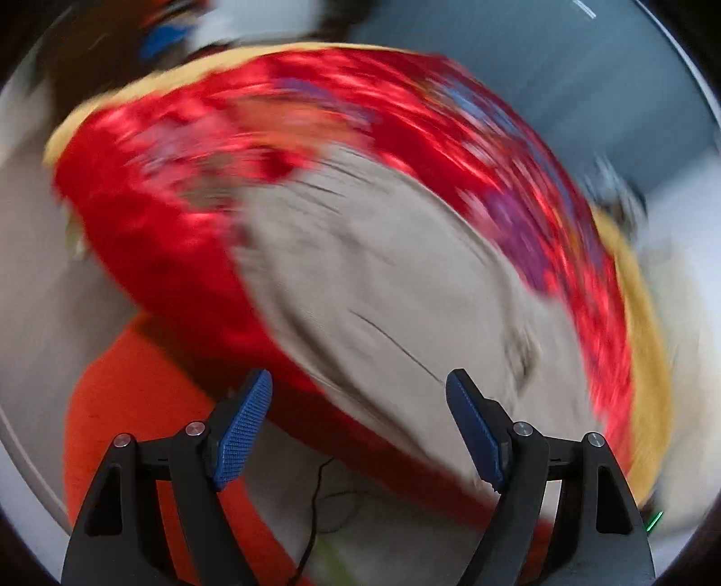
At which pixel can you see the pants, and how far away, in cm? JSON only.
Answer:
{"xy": [383, 280], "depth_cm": 18.1}

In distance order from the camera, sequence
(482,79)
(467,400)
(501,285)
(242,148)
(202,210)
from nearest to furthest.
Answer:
(467,400), (202,210), (242,148), (501,285), (482,79)

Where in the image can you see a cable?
(314, 515)

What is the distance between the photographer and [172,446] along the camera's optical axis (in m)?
0.059

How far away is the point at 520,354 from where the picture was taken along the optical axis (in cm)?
24.4

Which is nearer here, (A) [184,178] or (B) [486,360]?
(A) [184,178]

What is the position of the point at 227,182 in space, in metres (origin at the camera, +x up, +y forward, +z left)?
(0.088, 0.177, 0.098)

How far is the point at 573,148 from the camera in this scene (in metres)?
1.747

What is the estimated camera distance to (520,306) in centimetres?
27.0

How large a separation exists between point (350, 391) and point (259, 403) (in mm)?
68

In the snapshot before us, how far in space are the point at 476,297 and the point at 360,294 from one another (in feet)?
0.405

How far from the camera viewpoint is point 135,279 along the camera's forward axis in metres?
0.156

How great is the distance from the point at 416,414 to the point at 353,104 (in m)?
0.369

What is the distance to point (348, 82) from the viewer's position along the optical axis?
33.6 centimetres

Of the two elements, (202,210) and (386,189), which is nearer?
(202,210)

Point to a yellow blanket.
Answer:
(640, 361)

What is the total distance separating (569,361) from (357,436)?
1.067 ft

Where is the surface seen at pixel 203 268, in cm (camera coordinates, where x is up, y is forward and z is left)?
(1.9, 14.8, 9.3)

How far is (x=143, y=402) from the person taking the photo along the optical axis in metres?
0.173

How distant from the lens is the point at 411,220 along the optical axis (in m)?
0.227
